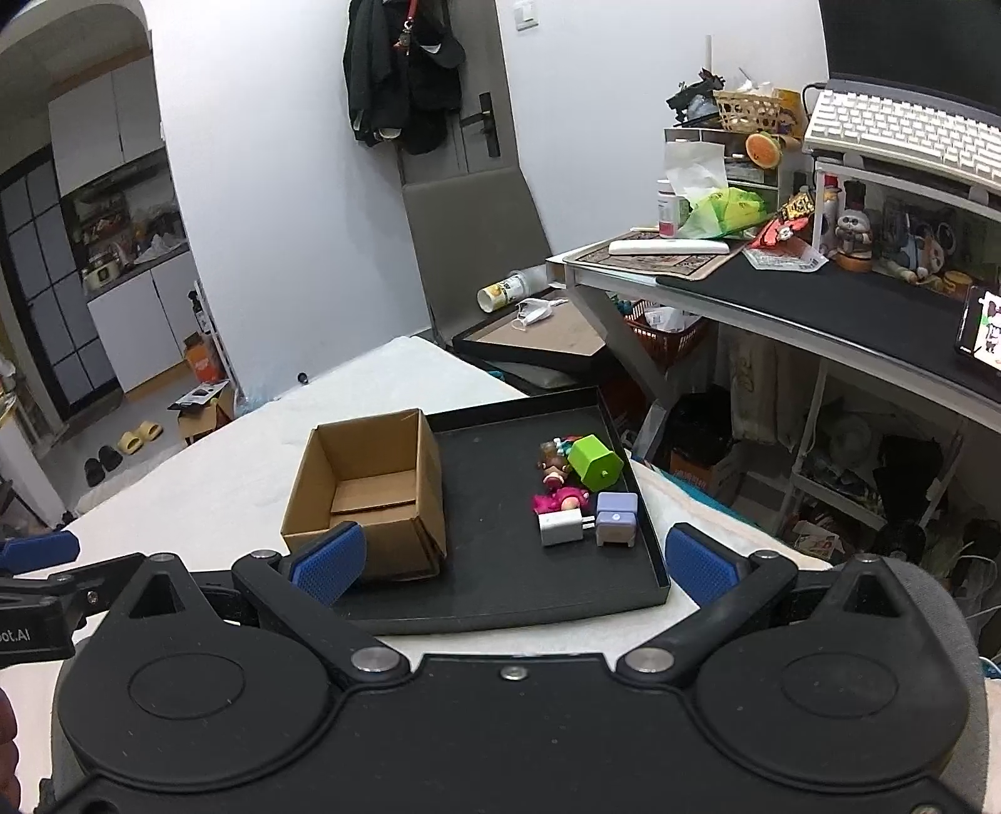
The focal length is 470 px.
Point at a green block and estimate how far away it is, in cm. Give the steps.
Pixel: (599, 468)
Edge pixels: (574, 443), (614, 483)
Apparent span = √((614 − 574)² + (483 − 443)²) = 57 px
Actual span ≈ 6.9 cm
Distance from the camera = focal length × actual span / apparent span = 470 × 6.9 / 57 = 56.9 cm
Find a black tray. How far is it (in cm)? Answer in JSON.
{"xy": [498, 578], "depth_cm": 47.5}
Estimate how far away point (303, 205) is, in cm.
154.7
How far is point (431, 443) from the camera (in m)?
0.58
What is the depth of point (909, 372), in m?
0.30
